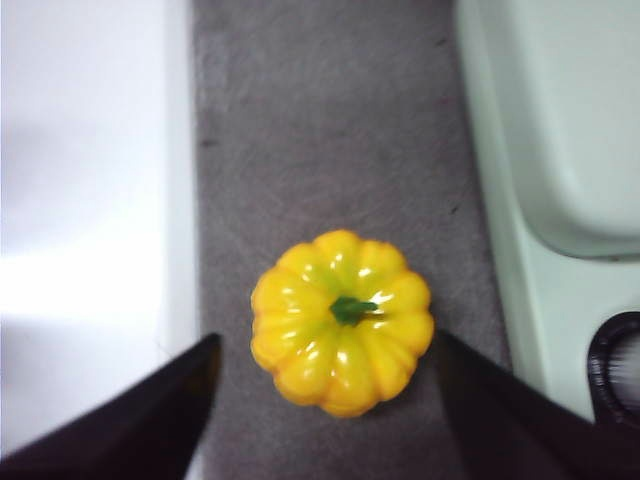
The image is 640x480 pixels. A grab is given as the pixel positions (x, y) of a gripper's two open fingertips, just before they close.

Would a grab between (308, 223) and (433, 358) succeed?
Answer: Yes

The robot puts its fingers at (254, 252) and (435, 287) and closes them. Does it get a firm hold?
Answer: Yes

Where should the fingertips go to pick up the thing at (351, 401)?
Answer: [[294, 235], [385, 411]]

